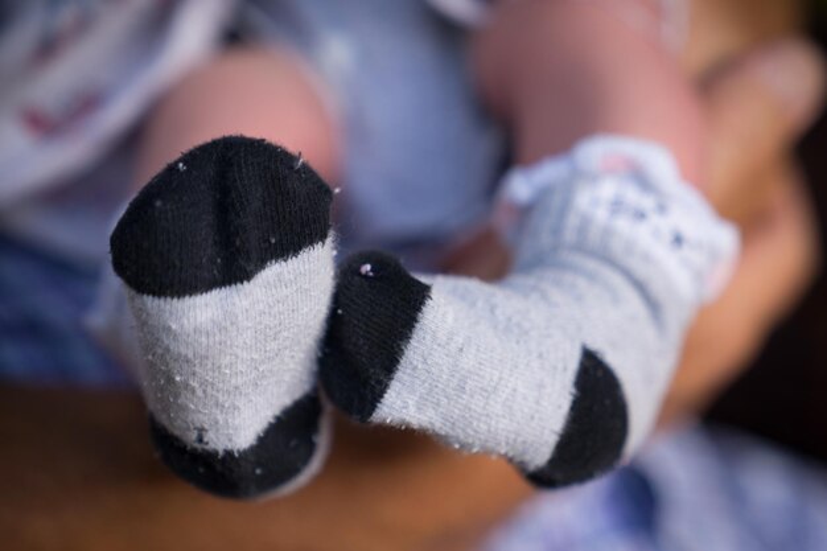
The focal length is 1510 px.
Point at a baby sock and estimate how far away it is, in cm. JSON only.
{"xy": [543, 320], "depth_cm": 30.9}
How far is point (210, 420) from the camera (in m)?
0.290
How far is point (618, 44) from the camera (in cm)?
40.2
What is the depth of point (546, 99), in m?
0.398
